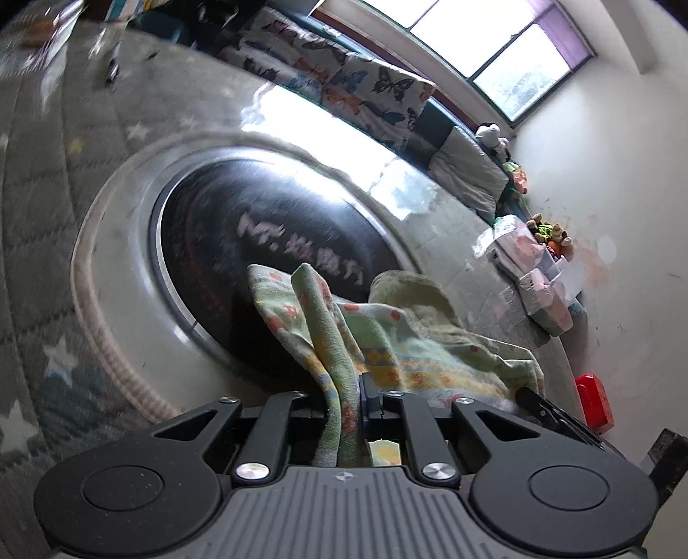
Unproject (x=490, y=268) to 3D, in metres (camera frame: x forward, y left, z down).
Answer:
(0.508, -0.246, -0.057)

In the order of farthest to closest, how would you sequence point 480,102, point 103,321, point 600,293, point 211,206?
point 480,102 → point 600,293 → point 211,206 → point 103,321

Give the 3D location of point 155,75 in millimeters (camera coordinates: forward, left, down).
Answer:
(253, 227, -269)

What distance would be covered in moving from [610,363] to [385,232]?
179.7 cm

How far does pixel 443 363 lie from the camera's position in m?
0.227

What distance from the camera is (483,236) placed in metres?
0.588

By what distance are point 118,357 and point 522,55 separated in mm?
3323

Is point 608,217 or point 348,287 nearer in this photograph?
point 348,287

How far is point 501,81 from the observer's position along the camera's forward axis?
215.2cm

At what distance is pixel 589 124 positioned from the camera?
1730 mm

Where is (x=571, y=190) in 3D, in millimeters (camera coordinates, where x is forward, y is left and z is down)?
(1845, -1673, -833)

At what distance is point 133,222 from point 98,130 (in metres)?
0.115

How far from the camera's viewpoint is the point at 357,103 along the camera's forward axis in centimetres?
152.6

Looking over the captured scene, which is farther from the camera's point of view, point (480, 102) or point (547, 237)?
point (480, 102)

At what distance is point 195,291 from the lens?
0.564ft

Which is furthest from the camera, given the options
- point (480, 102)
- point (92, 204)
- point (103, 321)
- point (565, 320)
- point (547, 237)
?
point (480, 102)

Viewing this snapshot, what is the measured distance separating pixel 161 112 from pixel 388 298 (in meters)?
0.279

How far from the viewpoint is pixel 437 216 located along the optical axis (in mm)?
476

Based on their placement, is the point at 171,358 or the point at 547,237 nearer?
the point at 171,358

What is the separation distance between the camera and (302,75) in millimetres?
1332

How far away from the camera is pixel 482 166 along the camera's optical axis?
188.1 centimetres

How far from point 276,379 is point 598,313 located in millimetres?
2029

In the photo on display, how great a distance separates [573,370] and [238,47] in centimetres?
254.7
